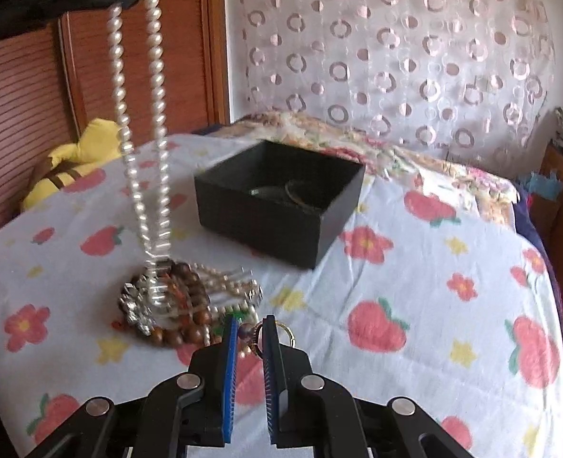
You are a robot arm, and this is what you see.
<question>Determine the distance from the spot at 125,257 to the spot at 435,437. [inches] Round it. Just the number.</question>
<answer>11</answer>
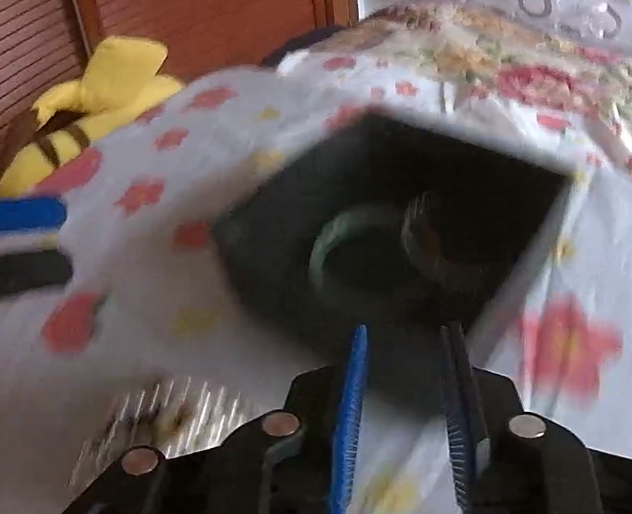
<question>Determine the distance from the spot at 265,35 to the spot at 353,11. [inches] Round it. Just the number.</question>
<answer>49</answer>
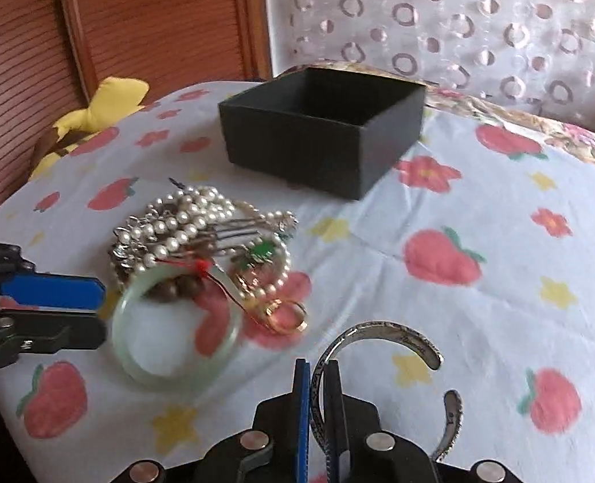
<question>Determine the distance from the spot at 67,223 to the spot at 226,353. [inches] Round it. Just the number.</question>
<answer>8</answer>
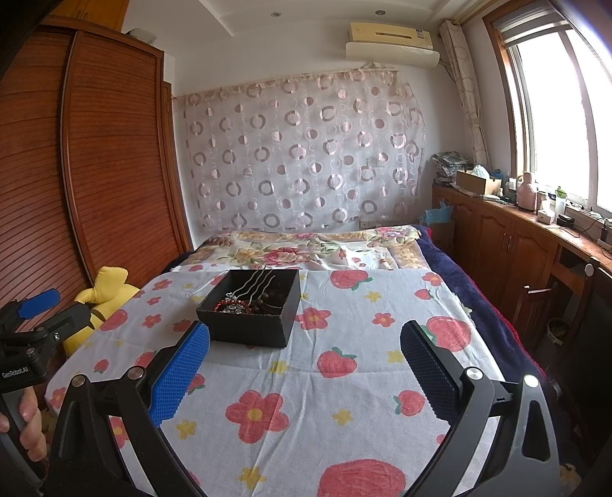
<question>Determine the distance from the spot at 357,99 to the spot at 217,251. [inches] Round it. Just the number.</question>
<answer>68</answer>
